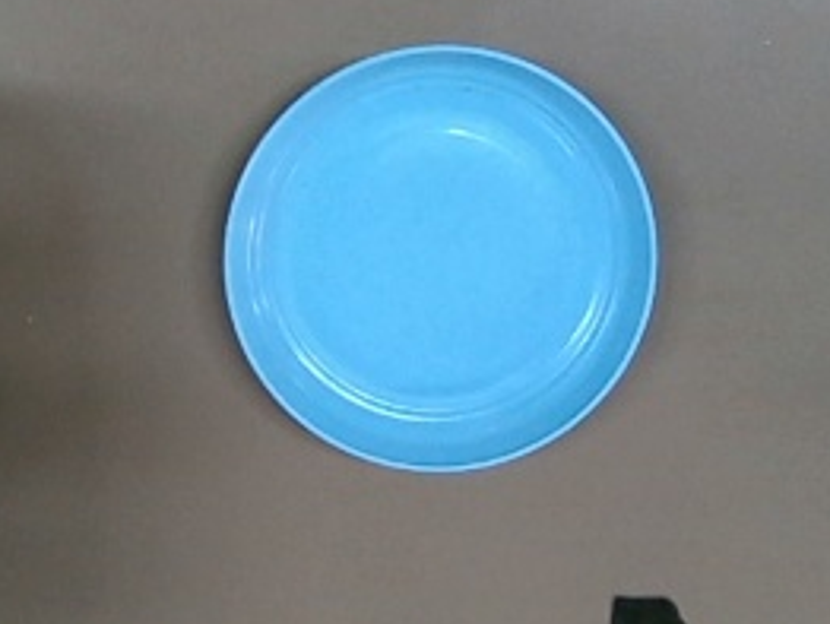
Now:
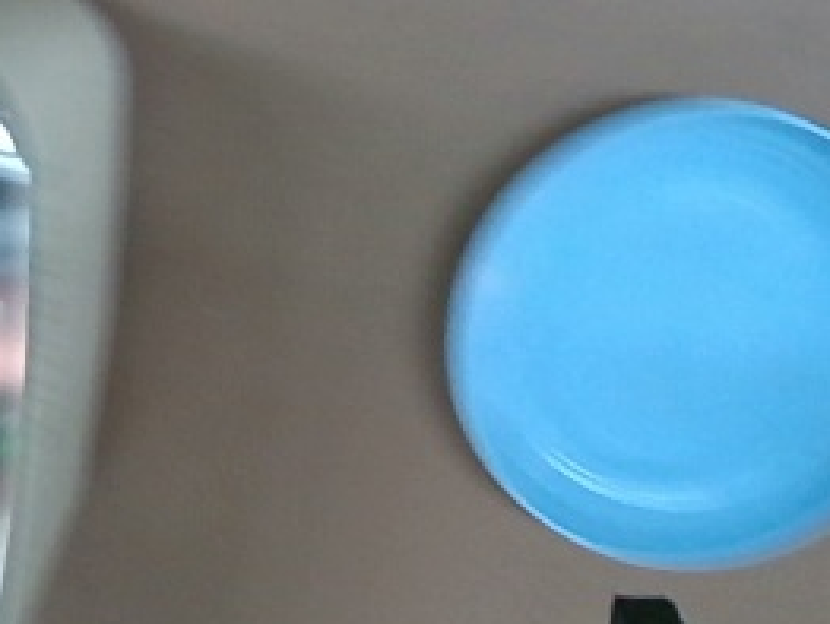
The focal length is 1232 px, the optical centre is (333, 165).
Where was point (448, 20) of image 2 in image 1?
[173, 27]
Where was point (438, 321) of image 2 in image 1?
[223, 289]
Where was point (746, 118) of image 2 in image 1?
[437, 59]
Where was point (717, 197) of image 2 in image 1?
[436, 134]
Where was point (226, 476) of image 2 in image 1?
[69, 464]
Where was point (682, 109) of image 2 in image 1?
[380, 61]
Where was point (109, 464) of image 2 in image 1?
out of view
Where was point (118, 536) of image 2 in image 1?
out of view
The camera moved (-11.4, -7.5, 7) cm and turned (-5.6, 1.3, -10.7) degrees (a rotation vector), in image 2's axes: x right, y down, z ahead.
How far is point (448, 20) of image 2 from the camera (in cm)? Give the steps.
Match in image 1: (173, 27)
Lens distortion: small
Without the rotation = (173, 27) rotated by (5.6, -1.3, 10.7) degrees = (182, -127)
Parallax in x = 182 - 448 = -266 px
Pixels from centre = 182 - 333 = -151 px
Depth = (focal length * move right - pixels from centre * move ahead) / parallax = (1232 * (-11.4) - (-151) * 7) / (-266) = (-14044.8 - (-1057)) / (-266) = -12987.8 / (-266) = 48.8 cm
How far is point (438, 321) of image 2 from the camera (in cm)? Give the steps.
Match in image 1: (223, 289)
Lens distortion: small
Without the rotation = (223, 289) rotated by (5.6, -1.3, 10.7) degrees = (186, 144)
Parallax in x = 186 - 438 = -252 px
Pixels from centre = 186 - 333 = -147 px
Depth = (focal length * move right - pixels from centre * move ahead) / parallax = (1232 * (-11.4) - (-147) * 7) / (-252) = (-14044.8 - (-1029)) / (-252) = -13015.8 / (-252) = 51.6 cm
